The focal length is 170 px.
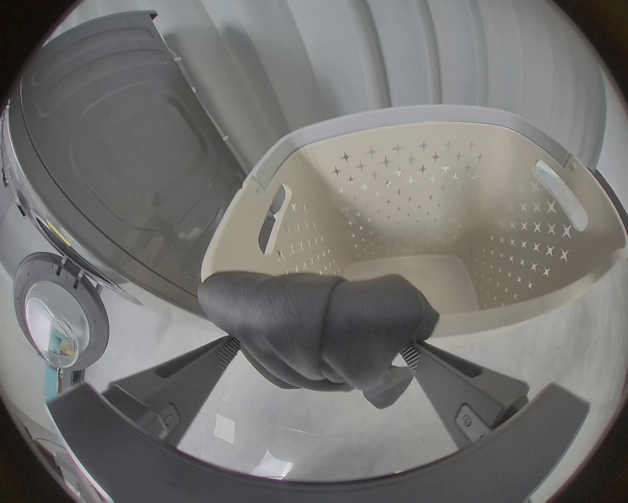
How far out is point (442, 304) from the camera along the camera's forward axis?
340 millimetres

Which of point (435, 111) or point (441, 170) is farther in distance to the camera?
point (441, 170)

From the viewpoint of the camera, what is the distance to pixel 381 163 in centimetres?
25.3

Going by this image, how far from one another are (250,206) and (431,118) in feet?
0.929

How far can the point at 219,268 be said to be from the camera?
0.118m

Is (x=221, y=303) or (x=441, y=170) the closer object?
(x=221, y=303)

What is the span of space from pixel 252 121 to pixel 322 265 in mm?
539

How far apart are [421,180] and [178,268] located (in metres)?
0.449

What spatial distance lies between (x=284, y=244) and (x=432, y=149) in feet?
0.895

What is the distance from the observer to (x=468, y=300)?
317 mm

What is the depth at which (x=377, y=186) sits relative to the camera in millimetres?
288

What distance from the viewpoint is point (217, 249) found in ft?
0.398

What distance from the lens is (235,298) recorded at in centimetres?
7.6

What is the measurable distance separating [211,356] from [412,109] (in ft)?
1.104

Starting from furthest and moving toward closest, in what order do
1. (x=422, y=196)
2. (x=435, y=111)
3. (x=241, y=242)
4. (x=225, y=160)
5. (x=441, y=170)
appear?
(x=225, y=160), (x=422, y=196), (x=441, y=170), (x=435, y=111), (x=241, y=242)

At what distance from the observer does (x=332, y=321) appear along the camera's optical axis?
66 mm

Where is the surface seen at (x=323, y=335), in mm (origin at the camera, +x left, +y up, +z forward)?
(-4, -35, 65)

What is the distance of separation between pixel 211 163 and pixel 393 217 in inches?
17.02

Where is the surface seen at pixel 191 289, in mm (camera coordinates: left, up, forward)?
(222, -69, 261)

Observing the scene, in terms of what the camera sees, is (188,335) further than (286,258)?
Yes

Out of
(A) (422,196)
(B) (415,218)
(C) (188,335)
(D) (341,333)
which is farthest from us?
(C) (188,335)

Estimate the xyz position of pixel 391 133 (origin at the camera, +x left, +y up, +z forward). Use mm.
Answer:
(-116, 177, 212)

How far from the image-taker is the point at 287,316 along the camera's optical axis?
0.067 metres
